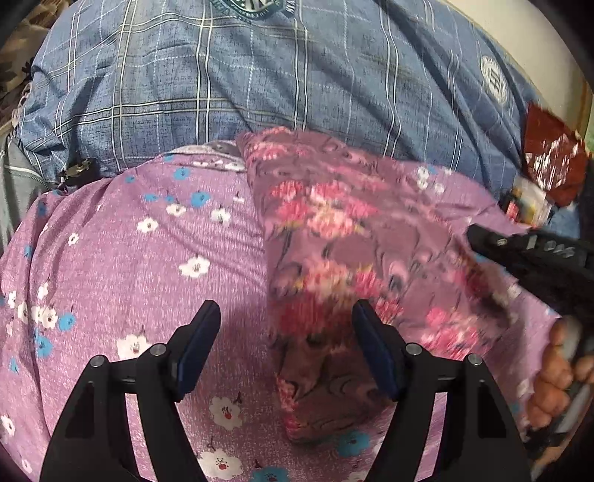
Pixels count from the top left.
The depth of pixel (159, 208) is 20.0 cm.
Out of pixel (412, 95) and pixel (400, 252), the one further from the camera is pixel (412, 95).
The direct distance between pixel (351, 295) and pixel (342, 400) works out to 6.1 cm.
